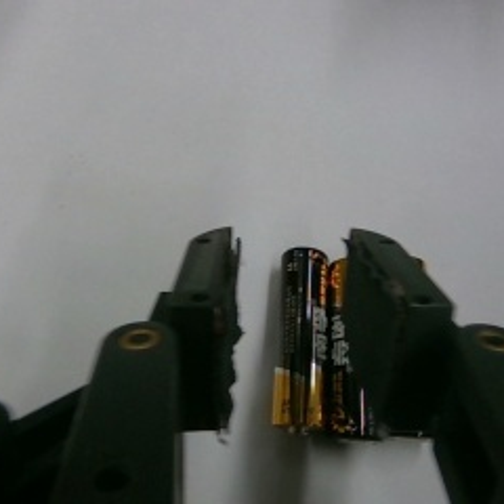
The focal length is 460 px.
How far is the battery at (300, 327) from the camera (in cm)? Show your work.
Real size ≈ 4.9 cm
Endpoints: (298, 431), (303, 249)
Size in pixels = √((303 - 298)² + (431 - 249)²) = 182 px
Depth = focal length · real size / size in pixels = 460 · 4.9 / 182 = 12.4 cm
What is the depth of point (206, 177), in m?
0.158
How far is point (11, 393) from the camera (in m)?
0.125
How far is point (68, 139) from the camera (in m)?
0.164
